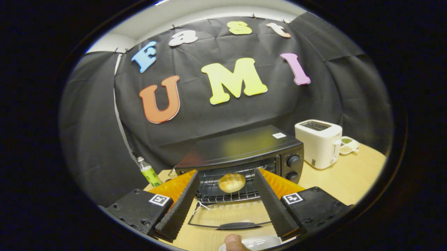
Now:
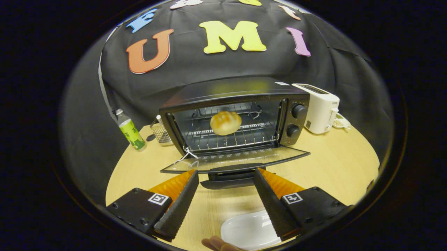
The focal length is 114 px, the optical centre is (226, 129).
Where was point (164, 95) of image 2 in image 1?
[180, 145]
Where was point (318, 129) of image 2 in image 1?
[323, 165]
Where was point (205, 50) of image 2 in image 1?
[211, 100]
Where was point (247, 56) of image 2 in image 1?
[251, 101]
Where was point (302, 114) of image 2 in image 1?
[297, 163]
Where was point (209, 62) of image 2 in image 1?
[217, 113]
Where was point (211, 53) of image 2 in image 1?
[217, 103]
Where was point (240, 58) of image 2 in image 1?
[244, 105]
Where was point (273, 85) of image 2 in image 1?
[270, 139]
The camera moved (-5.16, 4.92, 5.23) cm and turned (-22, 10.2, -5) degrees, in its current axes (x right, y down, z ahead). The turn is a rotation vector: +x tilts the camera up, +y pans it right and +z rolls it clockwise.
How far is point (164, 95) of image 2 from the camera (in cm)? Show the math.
Match in image 1: (180, 145)
Lens distortion: too large to triangulate
Depth by eye ≈ 50.5 cm
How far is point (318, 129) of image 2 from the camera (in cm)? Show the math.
Match in image 1: (323, 165)
Lens distortion: too large to triangulate
Depth by eye ≈ 31.2 cm
